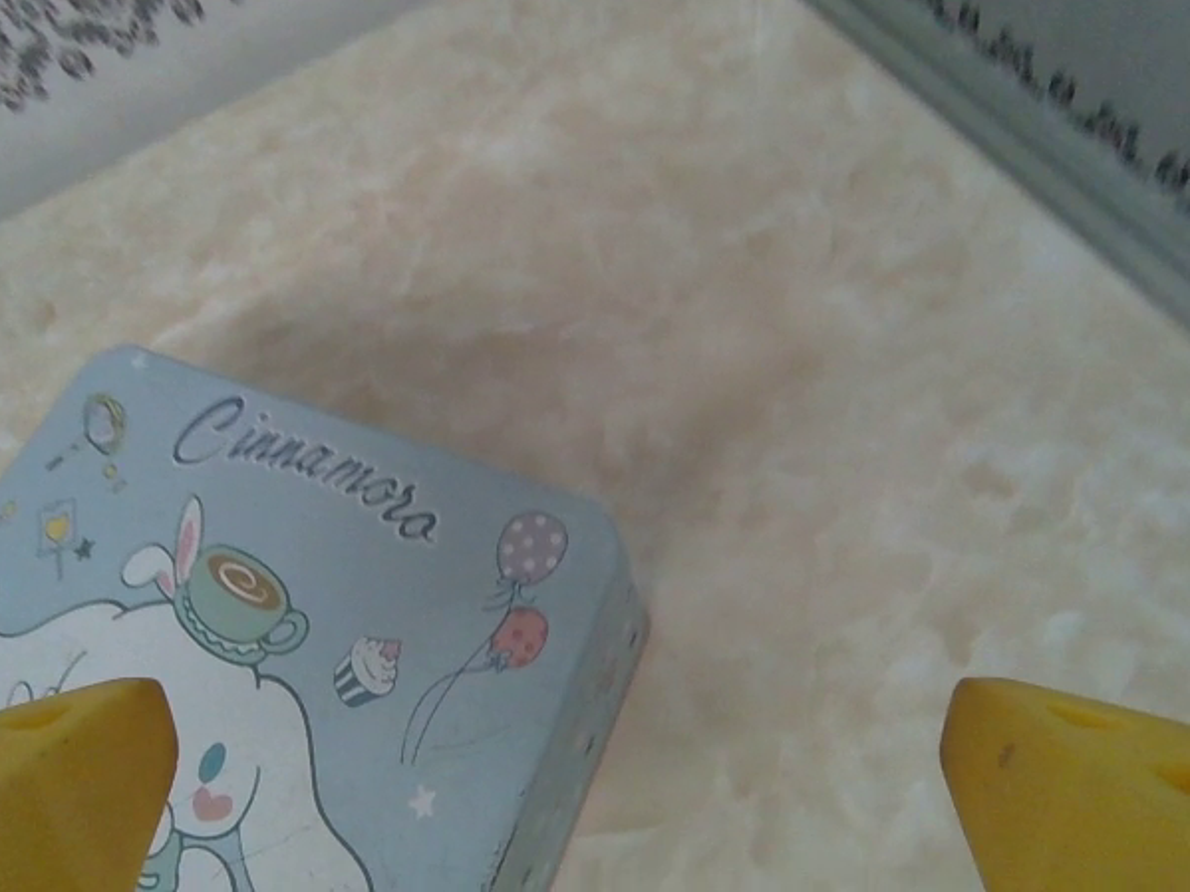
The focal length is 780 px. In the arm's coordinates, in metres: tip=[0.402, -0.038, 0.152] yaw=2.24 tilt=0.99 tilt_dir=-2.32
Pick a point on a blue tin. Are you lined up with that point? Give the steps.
Blue tin: pixel (297, 596)
Going straight down, the gripper lands at: (679, 803)
Error right in the picture ~ -0.077 m
Error up in the picture ~ 0.041 m
Picture right, in the arm's axes = (cos(yaw), sin(yaw)) = (cos(2.24), sin(2.24)) = (-0.620, 0.784)
Picture up, in the arm's axes = (-sin(yaw), cos(yaw)) = (-0.784, -0.620)
Move = error right * picture right + error up * picture up = -0.077 * (-0.620, 0.784) + 0.041 * (-0.784, -0.620) = (0.016, -0.086) m
New position = tip + move = (0.402, -0.038) + (0.016, -0.086) = (0.418, -0.124) m
Length of the move = sqrt(0.016**2 + (-0.086)**2) = 0.087 m
Lined up (within 0.02 m)? 0.087 >= 0.02, so no
